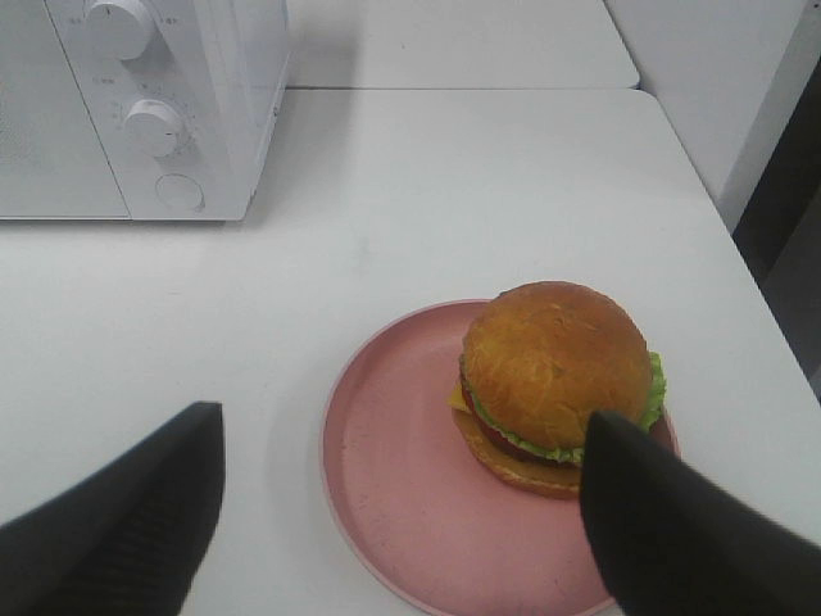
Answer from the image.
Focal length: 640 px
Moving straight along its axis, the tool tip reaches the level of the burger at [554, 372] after 18 cm.
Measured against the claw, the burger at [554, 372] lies right.
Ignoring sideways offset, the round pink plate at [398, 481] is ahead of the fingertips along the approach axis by 20 cm.
